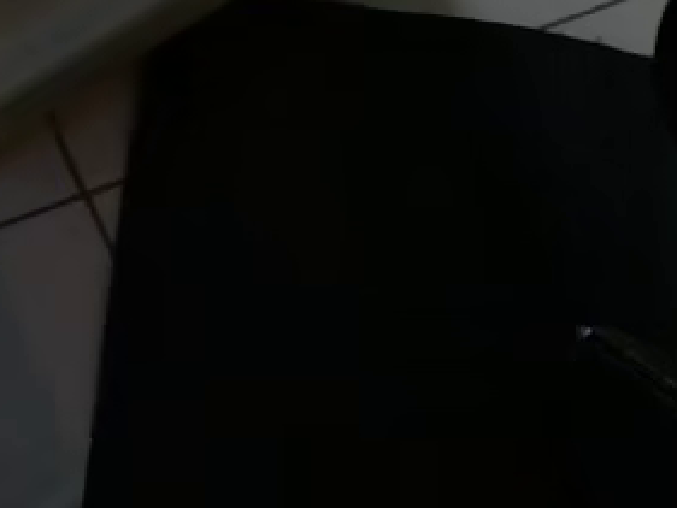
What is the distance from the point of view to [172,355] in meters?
0.516

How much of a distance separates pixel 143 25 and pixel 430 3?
20.2 centimetres

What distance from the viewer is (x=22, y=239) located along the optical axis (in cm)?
52.3

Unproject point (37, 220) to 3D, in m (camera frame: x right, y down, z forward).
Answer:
(-0.166, -0.019, 0.529)

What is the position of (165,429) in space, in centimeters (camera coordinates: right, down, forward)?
(-8.9, 9.0, 50.0)

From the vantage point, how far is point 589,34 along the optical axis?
2.237ft

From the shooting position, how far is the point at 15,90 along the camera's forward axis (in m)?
0.523

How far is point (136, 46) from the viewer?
0.573 m

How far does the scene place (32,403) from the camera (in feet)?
1.614

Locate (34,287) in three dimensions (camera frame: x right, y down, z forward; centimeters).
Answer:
(-16.3, 1.8, 51.5)

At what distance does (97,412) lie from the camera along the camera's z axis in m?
0.495

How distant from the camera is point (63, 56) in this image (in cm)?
53.4

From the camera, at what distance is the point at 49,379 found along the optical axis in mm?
499
